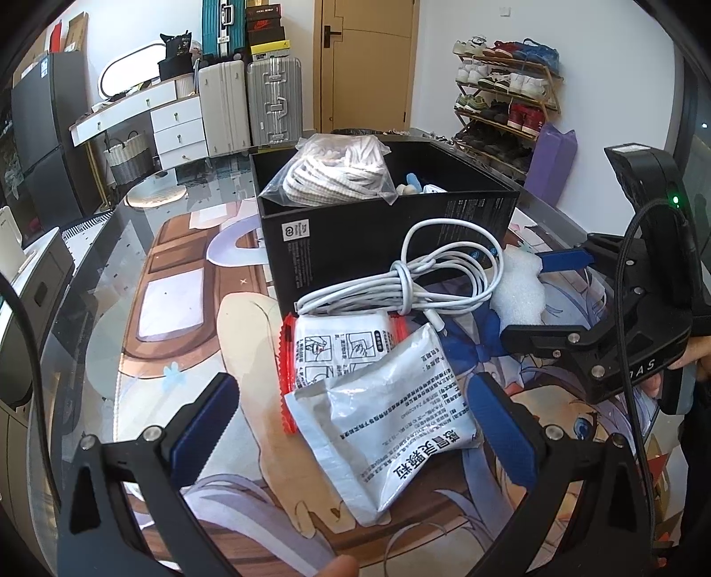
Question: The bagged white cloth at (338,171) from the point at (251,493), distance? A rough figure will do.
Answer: Estimated: 0.16 m.

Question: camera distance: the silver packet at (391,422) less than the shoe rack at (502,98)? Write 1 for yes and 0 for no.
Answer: 1

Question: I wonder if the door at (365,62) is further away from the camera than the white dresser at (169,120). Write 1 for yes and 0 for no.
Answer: 1

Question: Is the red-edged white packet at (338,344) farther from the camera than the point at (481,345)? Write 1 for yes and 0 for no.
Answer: 0

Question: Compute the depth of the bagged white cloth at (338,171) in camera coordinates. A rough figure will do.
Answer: 0.13 m.

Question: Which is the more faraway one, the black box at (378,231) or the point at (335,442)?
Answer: That would be the black box at (378,231).

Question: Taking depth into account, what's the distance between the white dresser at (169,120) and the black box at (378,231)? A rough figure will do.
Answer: Just about 1.87 m.

